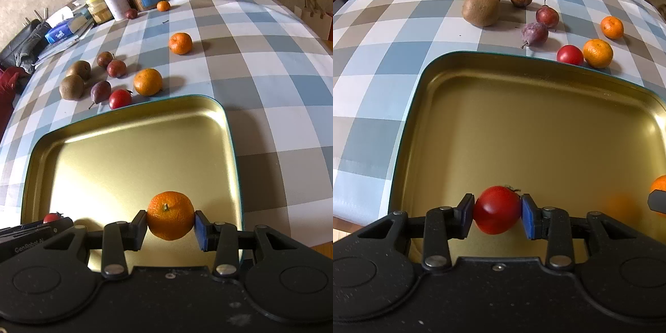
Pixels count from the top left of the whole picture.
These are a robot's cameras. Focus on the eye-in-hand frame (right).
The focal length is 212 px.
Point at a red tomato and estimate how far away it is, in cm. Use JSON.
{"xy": [497, 209], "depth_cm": 13.3}
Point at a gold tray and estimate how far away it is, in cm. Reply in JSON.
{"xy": [526, 123], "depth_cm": 21.3}
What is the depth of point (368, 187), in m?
0.17
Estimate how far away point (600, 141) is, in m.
0.21
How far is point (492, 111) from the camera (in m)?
0.21
